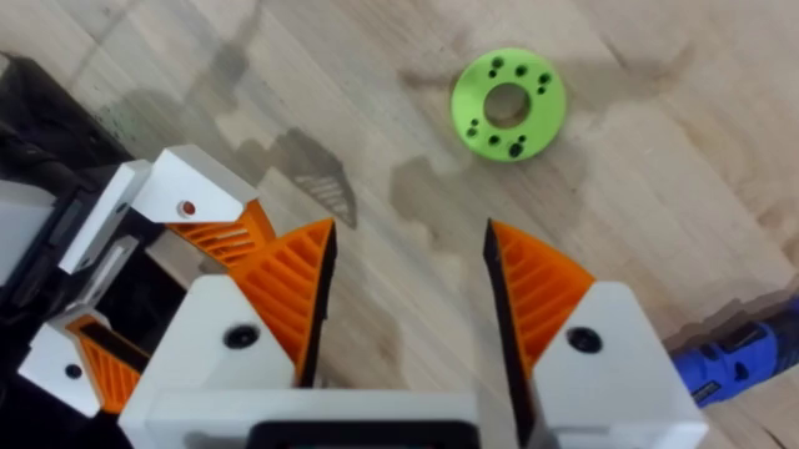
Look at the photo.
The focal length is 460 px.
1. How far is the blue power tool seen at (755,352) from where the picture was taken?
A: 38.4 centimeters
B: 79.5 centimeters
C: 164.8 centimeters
A
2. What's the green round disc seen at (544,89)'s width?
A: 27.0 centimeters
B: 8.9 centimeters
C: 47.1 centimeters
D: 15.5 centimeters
B
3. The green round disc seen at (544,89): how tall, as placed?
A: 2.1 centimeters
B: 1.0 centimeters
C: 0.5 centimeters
A
